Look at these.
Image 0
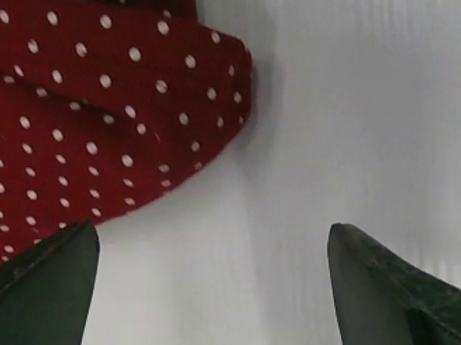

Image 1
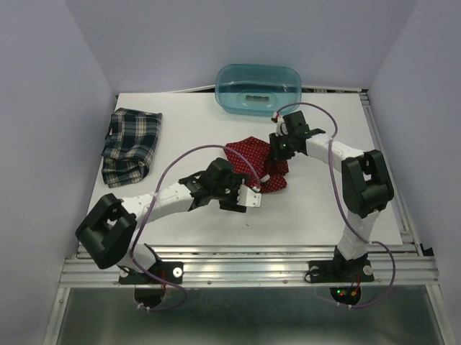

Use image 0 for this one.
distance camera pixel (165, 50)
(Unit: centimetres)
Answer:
Approximately 18.6 cm.
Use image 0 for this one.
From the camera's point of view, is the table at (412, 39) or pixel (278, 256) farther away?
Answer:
Probably pixel (278, 256).
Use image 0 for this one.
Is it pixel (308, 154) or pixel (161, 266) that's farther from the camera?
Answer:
The more distant is pixel (161, 266).
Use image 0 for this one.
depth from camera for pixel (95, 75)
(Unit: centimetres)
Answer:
It's roughly 18.9 cm from the lens.
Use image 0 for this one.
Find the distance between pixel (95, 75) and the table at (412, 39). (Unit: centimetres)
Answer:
Just about 10.7 cm.
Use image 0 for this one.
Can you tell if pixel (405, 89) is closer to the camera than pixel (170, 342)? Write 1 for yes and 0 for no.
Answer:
1
